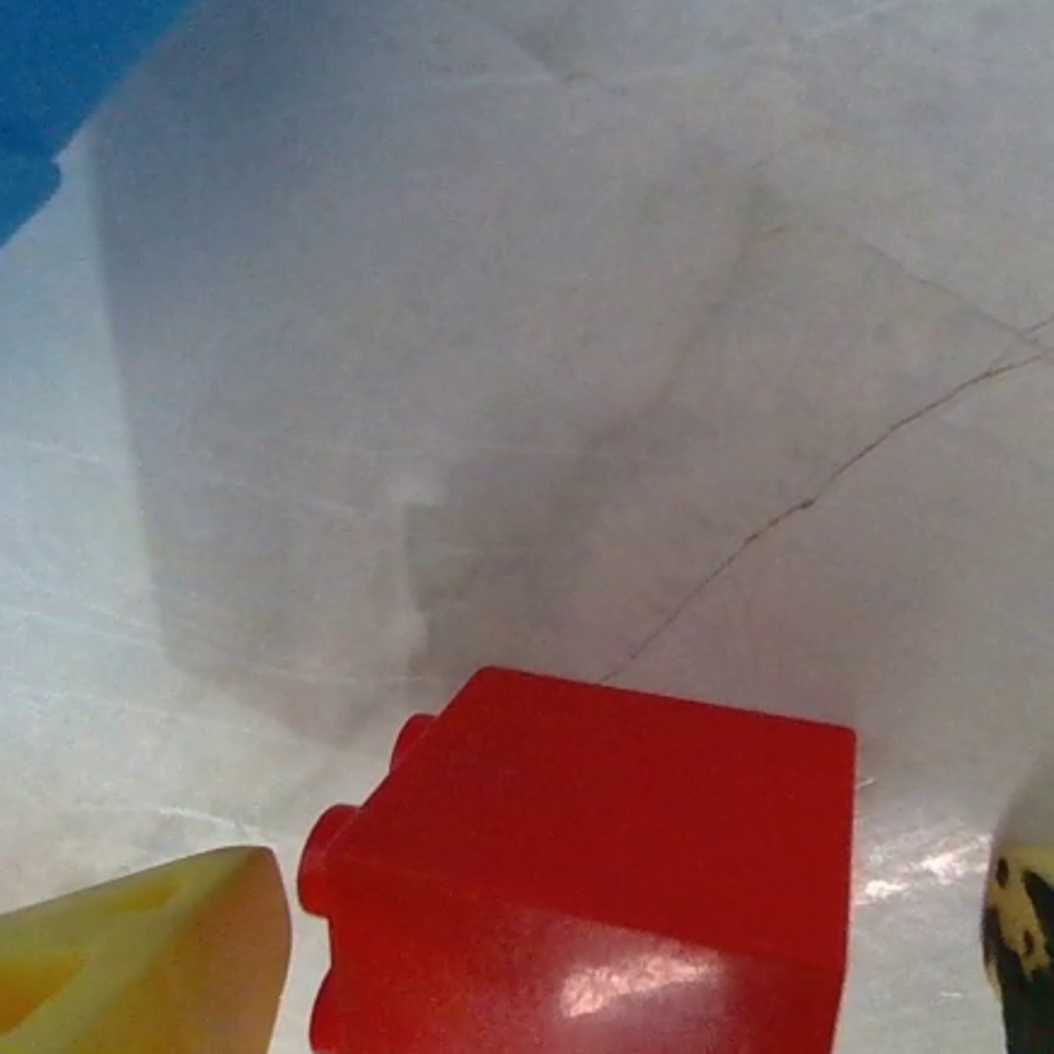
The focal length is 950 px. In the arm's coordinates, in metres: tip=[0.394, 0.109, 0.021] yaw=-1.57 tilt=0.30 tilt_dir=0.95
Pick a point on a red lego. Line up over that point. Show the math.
Red lego: pixel (586, 898)
Where the gripper would land: (634, 895)
Offset right in the picture ≈ 0.002 m
Offset up in the picture ≈ 0.016 m
Picture right, in the arm's axes = (cos(yaw), sin(yaw)) = (cos(-1.57), sin(-1.57)) = (0.001, -1.000)
Picture up, in the arm's axes = (-sin(yaw), cos(yaw)) = (1.000, 0.001)
Move = offset right × picture right + offset up × picture up = 0.002 × (0.001, -1.000) + 0.016 × (1.000, 0.001) = (0.016, -0.002) m
New position = tip + move = (0.394, 0.109) + (0.016, -0.002) = (0.410, 0.107) m
Length of the move = √(0.016² + (-0.002)²) = 0.016 m
Lined up already (within 0.02 m)? 0.016 < 0.02, so yes
